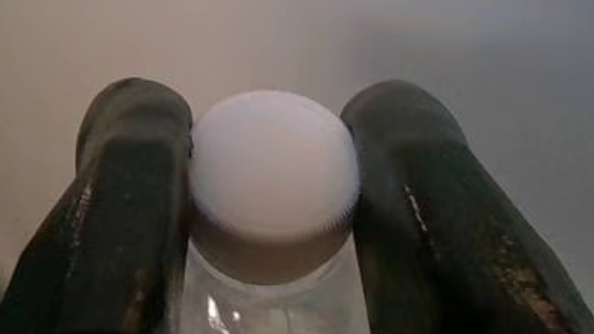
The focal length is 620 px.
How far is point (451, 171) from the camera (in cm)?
6.9
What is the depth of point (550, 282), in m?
0.06
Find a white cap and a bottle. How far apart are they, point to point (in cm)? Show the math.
White cap: at (275, 167), depth: about 8.5 cm
Bottle: at (297, 266), depth: about 8.3 cm
Difference across the image: about 1.4 cm
Depth difference = 8.5 - 8.3 = 0.2 cm
Straight-line distance = sqrt(difference across the image^2 + depth difference^2) = sqrt(1.4^2 + 0.2^2) = 1.4 cm
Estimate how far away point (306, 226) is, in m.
0.08
